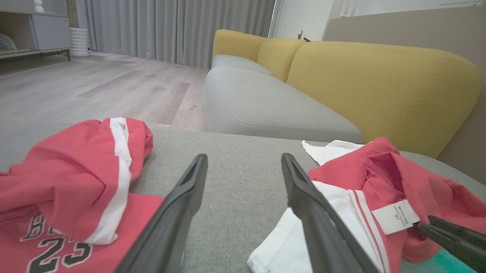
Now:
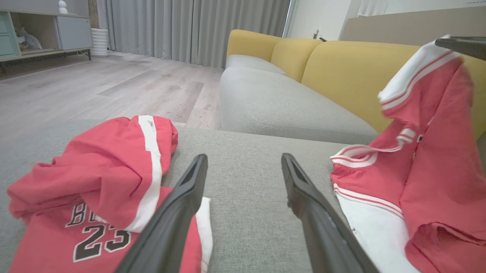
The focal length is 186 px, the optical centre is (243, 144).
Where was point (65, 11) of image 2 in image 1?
[41, 10]
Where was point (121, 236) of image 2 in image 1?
[82, 249]
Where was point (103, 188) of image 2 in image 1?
[57, 198]
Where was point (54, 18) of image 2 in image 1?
[29, 16]
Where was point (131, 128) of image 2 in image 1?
[101, 131]
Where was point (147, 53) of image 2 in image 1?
[130, 53]
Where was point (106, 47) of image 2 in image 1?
[86, 47]
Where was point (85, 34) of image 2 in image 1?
[64, 33]
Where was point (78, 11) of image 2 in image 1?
[56, 10]
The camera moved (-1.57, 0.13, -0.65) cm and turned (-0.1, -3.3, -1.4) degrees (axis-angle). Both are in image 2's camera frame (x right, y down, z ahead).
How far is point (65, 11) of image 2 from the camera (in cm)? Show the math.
Match in image 1: (41, 10)
Lens distortion: too large to triangulate
Depth by eye ≈ 195.6 cm
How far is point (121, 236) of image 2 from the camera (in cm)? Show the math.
Match in image 1: (82, 249)
Lens distortion: too large to triangulate
Depth by eye ≈ 13.7 cm
